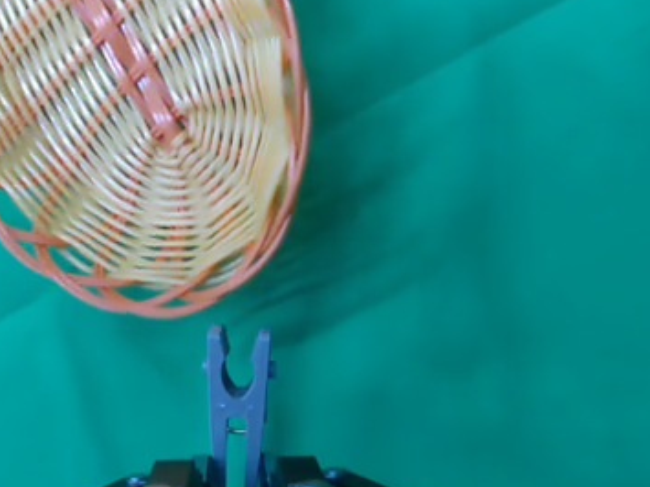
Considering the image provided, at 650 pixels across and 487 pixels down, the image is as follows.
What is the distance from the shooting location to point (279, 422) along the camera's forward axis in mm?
334

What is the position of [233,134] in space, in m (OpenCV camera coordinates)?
(-0.033, -0.039, 0.295)

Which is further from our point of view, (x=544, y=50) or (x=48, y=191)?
(x=48, y=191)

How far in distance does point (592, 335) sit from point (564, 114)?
7.8 centimetres

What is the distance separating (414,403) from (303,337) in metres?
0.049

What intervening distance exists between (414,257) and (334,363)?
53 millimetres

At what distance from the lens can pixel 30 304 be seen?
0.347 m

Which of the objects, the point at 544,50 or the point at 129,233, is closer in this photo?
the point at 544,50

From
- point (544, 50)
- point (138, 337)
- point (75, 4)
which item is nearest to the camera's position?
point (544, 50)

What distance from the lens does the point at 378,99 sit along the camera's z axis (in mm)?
294

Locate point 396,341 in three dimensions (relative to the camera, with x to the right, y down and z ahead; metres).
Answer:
(0.027, 0.037, 0.315)

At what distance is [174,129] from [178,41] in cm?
3.1

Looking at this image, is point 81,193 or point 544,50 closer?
point 544,50

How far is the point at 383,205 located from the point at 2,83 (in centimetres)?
15.3

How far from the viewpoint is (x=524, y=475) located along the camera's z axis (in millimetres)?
317

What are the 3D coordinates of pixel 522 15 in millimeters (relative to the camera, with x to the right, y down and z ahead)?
(64, -74, 277)

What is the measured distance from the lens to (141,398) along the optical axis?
346 millimetres

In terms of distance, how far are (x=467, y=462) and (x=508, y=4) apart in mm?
166

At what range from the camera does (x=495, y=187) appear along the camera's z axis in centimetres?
29.3

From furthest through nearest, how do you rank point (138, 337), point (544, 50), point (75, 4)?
point (138, 337)
point (75, 4)
point (544, 50)

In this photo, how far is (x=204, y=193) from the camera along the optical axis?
304 mm

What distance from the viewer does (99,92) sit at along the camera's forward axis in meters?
0.306

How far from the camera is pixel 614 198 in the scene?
28.6 cm
